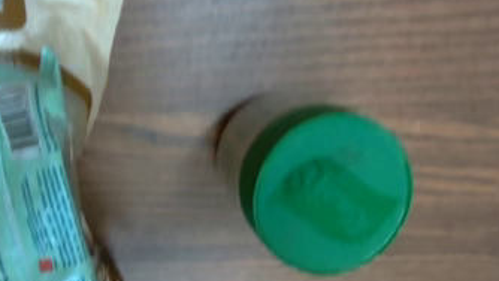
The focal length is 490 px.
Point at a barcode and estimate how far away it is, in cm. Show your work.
Pixel: (11, 94)
Opposite edges: (10, 85), (21, 150)
Span in pixels = sqrt((21 - 10)^2 + (150 - 85)^2) = 66 px
Real span: about 2.5 cm
Distance from the camera = focal length * real span / span in pixels = 490 * 2.5 / 66 = 18.6 cm
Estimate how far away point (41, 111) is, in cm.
18.3
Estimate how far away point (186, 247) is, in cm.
27.0
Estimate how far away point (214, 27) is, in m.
0.24
